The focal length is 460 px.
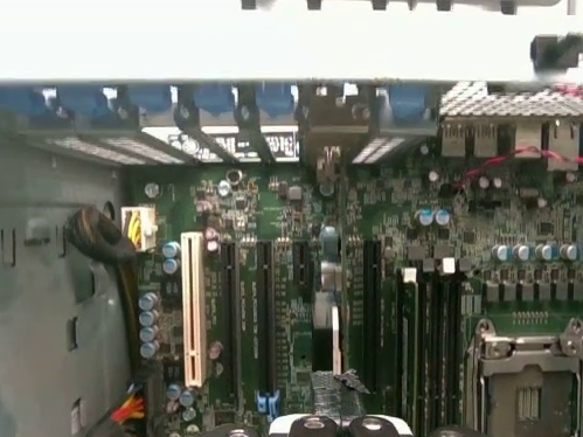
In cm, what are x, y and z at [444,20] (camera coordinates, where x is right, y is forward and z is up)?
(3.8, 11.5, 4.9)

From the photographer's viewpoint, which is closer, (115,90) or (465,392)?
(115,90)

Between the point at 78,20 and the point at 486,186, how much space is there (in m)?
0.212

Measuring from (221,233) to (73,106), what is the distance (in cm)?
12.8

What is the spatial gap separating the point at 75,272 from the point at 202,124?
10.5cm

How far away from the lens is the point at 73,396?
207 mm

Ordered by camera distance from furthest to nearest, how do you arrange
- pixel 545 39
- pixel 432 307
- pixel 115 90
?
pixel 432 307 → pixel 115 90 → pixel 545 39

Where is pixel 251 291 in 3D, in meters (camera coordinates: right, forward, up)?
(-0.023, 0.267, -0.043)

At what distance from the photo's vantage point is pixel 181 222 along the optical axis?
0.878ft

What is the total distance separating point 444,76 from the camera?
0.115 m

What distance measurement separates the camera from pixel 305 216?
26.6 centimetres

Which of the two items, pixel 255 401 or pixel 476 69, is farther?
pixel 255 401

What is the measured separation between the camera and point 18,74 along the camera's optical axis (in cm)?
11.7

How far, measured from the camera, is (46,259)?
0.191 m

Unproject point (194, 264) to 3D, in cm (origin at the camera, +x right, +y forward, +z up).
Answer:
(-5.3, 25.4, -2.6)

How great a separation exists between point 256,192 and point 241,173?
1.4 centimetres

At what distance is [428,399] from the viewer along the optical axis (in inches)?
10.30

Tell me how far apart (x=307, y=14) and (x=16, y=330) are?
149mm

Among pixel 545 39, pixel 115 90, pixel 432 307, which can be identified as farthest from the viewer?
pixel 432 307

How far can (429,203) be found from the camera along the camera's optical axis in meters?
0.264

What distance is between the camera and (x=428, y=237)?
0.264 metres

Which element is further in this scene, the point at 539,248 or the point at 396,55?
the point at 539,248

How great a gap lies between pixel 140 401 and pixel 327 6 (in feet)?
0.823
